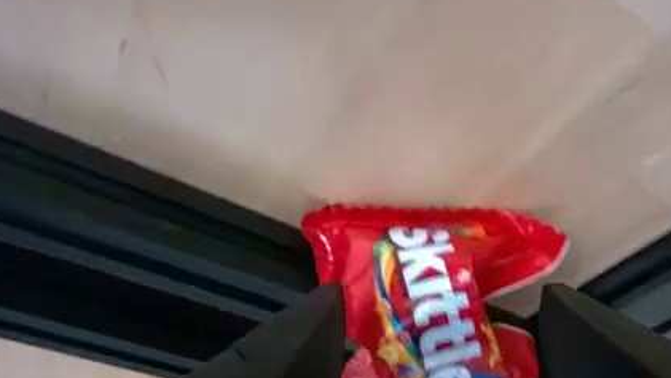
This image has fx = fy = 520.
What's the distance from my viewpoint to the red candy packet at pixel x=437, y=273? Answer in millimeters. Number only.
122
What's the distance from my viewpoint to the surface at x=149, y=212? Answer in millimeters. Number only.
126
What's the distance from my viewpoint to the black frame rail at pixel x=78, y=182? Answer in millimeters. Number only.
121
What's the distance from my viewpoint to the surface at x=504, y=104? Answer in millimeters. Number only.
108
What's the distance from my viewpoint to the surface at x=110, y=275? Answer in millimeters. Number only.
139
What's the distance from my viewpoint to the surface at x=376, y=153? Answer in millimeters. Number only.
121
